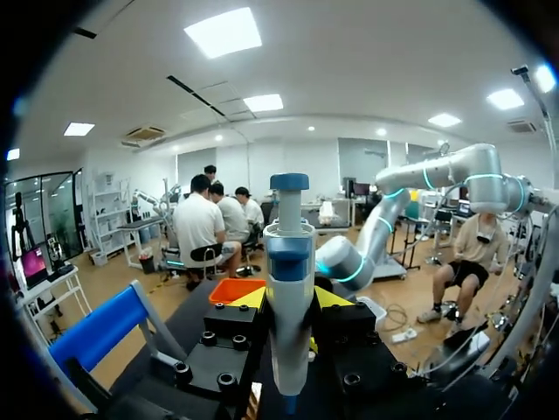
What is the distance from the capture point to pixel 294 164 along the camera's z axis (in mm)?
5163

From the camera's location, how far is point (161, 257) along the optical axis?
9.027 feet

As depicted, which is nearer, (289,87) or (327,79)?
(327,79)

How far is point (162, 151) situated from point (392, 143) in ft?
23.22

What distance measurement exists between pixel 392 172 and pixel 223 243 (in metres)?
1.68

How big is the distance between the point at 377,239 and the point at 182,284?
2438mm

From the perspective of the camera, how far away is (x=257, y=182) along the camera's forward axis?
531.4cm

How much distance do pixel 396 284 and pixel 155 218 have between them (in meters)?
4.00

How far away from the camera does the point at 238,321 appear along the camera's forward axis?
69 millimetres

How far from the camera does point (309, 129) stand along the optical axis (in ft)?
13.69

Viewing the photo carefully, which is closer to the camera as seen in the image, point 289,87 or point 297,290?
point 297,290

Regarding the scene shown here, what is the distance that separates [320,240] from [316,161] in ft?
8.61

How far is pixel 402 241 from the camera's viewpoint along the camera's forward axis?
3322mm

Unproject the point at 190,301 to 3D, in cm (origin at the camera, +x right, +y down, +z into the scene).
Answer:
(-39.8, 33.5, 62.8)

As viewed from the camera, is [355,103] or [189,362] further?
[355,103]

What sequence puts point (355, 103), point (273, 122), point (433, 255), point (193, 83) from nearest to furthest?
1. point (193, 83)
2. point (433, 255)
3. point (355, 103)
4. point (273, 122)

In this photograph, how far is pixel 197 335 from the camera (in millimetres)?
450

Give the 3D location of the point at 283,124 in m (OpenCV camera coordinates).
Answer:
(-0.117, -2.103, 3.764)

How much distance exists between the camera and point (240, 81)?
75.87 inches

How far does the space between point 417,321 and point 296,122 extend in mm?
4017

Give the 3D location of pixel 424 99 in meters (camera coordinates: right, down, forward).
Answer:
(2.251, -1.979, 1.949)

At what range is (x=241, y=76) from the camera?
5.870 feet

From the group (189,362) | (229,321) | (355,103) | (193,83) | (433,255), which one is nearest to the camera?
(189,362)
